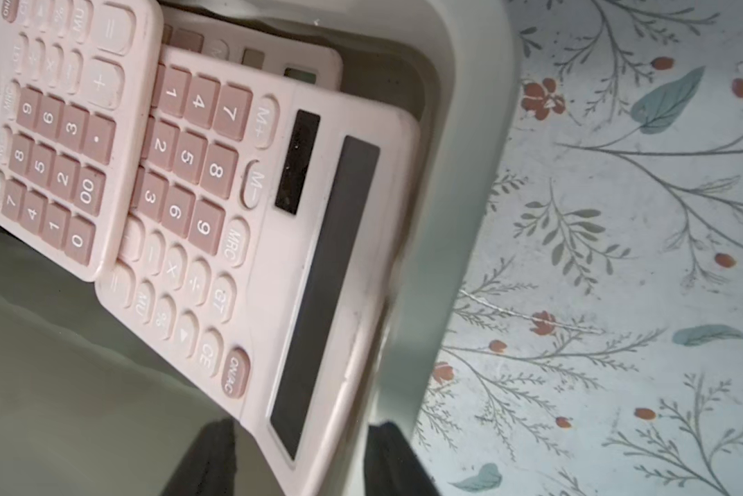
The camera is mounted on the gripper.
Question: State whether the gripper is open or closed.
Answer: Open.

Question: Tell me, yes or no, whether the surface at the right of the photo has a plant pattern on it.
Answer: Yes, it does.

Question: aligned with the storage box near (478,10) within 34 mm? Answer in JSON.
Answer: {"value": false}

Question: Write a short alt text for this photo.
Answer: Pink calculators lie in a pale green bin on a floral-patterned surface, with dark gripper tips at the bottom edge.

